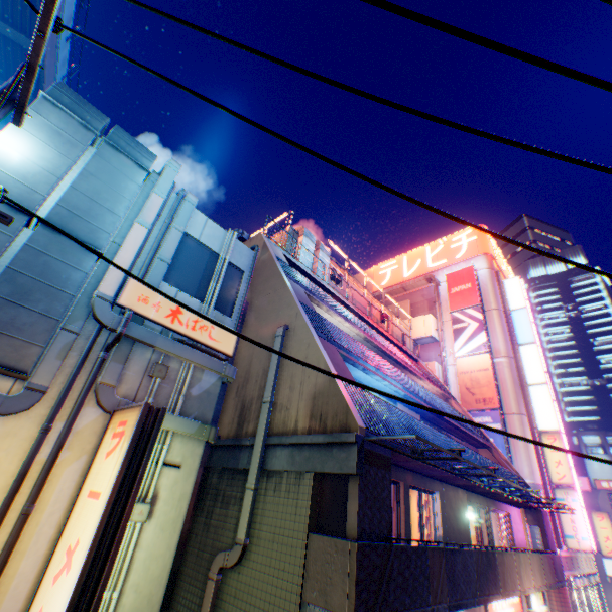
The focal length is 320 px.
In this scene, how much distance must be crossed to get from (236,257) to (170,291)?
8.01 ft

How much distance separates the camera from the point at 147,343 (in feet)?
21.5

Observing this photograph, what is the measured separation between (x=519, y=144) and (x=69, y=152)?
763 centimetres

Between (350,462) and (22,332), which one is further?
(350,462)

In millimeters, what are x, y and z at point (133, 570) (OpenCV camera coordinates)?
(-3035, 4648, 5618)

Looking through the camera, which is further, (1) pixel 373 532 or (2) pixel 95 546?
(1) pixel 373 532

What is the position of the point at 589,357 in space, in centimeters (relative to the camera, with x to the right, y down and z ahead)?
(5728, 1042, 6465)

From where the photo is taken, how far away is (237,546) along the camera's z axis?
7137mm

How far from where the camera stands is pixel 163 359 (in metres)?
7.09

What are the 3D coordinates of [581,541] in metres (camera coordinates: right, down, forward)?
(16.72, 14.34, 19.24)

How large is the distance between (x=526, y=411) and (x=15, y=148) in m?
29.8

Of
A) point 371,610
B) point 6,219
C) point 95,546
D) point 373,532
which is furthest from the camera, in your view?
point 373,532

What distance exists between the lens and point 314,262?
1953cm

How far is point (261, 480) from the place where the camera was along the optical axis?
26.0 ft

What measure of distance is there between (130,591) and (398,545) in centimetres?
508

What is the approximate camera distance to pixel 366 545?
19.4 ft

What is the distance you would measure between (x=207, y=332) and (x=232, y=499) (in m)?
4.45

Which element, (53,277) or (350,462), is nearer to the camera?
(53,277)

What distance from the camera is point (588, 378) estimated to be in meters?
63.2

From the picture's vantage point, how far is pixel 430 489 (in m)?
11.1

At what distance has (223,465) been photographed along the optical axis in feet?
30.0

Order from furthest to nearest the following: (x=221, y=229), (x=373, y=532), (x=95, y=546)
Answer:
(x=221, y=229), (x=373, y=532), (x=95, y=546)

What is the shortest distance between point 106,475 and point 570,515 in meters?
27.2
